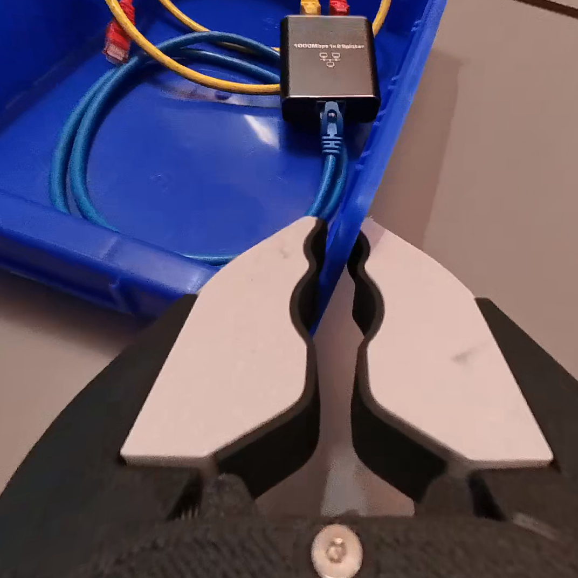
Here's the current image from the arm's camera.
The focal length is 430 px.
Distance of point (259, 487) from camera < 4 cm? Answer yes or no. no
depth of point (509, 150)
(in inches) 10.1 in
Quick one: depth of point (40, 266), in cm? 15.5 cm
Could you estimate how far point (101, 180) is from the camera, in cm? 21.8 cm
